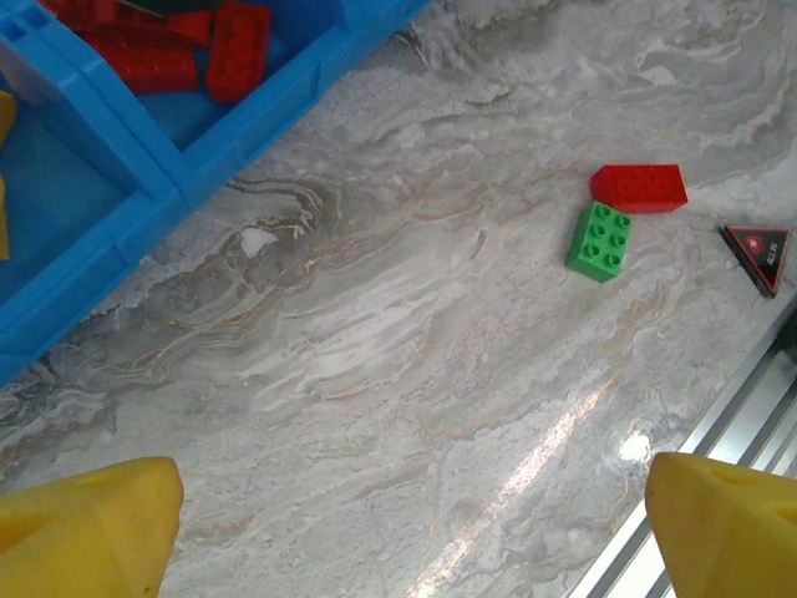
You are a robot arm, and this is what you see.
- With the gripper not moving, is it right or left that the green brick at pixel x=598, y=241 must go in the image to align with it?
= left
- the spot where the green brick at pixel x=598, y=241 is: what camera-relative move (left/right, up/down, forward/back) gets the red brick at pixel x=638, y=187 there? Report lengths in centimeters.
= left 3.5, down 4.1 and back 1.4
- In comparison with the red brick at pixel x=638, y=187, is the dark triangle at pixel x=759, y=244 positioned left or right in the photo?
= right
